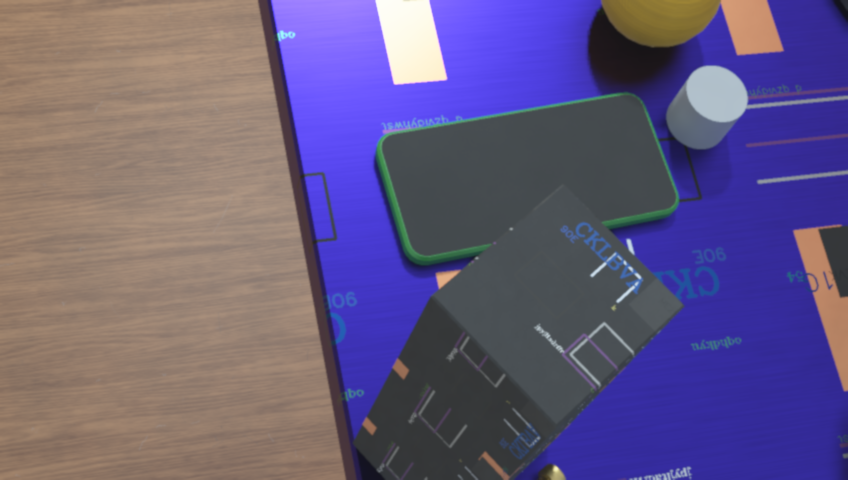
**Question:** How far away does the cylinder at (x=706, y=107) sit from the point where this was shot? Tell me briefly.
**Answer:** Roughly 74.9 cm from the viewpoint.

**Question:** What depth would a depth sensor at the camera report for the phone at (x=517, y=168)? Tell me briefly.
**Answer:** Depth: 73.9 cm.

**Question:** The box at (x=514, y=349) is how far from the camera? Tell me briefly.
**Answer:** About 50.5 cm.

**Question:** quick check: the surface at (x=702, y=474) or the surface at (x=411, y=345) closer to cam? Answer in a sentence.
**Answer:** The closer one is the surface at (x=411, y=345).

